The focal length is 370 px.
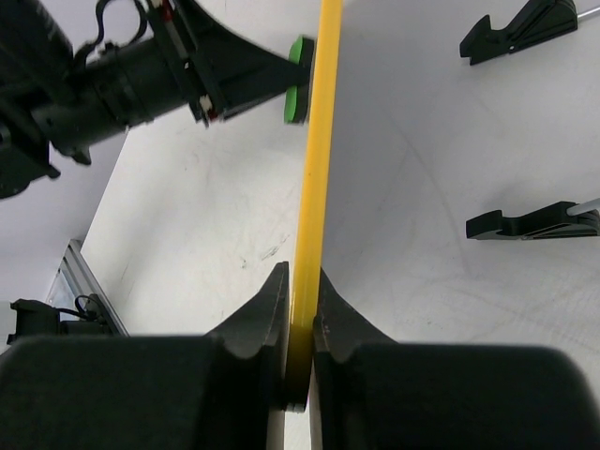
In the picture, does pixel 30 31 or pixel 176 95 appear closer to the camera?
pixel 30 31

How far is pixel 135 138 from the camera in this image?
2.276ft

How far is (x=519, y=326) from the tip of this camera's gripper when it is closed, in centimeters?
17.6

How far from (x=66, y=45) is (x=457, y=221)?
303 mm

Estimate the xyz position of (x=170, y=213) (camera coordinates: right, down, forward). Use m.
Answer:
(-0.197, -0.025, 0.549)

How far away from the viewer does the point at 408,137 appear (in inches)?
12.63

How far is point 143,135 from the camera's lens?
672 mm

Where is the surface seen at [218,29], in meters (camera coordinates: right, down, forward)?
(-0.062, -0.151, 0.274)

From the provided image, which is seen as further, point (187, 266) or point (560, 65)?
point (187, 266)

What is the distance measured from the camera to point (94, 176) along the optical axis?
770 millimetres

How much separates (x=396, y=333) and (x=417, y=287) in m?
0.040

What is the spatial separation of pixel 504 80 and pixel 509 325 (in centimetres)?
18.4

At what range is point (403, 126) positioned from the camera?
1.072ft

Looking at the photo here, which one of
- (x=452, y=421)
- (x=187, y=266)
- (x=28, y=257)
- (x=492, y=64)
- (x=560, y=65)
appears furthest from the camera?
(x=28, y=257)

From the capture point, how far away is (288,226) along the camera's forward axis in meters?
0.389

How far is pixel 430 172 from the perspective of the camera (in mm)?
301

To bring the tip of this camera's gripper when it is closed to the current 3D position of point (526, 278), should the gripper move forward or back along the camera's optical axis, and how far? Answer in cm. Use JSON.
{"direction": "forward", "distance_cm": 9.2}

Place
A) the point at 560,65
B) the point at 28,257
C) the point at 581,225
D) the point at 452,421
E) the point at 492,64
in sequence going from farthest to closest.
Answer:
the point at 28,257
the point at 492,64
the point at 560,65
the point at 581,225
the point at 452,421

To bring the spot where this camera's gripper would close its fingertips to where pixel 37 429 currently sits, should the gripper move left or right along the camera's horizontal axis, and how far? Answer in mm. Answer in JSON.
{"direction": "left", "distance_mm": 20}

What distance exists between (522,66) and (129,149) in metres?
0.654

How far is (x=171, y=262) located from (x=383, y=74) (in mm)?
370

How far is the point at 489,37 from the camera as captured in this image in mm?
273

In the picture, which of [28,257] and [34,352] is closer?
[34,352]

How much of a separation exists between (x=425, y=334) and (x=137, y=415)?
276 mm

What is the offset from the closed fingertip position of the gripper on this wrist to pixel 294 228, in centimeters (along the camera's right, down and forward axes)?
(-0.5, -1.9, 23.3)

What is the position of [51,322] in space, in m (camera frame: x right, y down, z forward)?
(-0.348, 0.130, 0.505)

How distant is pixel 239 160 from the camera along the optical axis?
0.468 m
